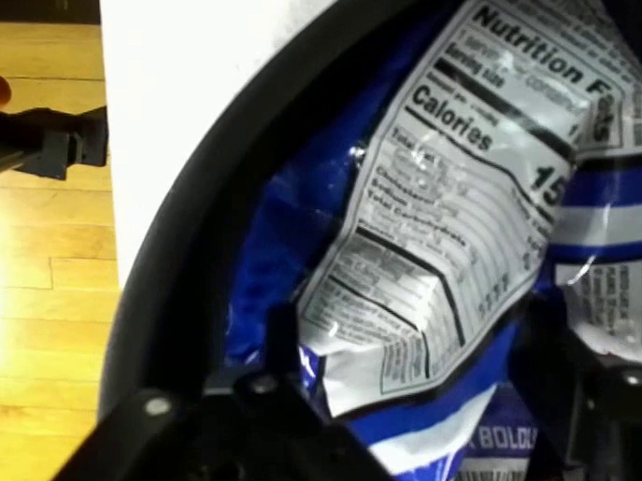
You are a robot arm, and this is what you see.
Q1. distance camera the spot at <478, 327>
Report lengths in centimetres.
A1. 15.6 cm.

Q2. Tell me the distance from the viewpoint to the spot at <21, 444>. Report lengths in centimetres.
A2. 128.0 cm.

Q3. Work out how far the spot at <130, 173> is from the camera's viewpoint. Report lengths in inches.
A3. 8.1 in.

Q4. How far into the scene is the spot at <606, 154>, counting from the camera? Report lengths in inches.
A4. 5.9 in.

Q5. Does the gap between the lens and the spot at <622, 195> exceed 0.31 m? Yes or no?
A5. No.

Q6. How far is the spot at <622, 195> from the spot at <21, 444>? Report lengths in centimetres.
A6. 136.0 cm.

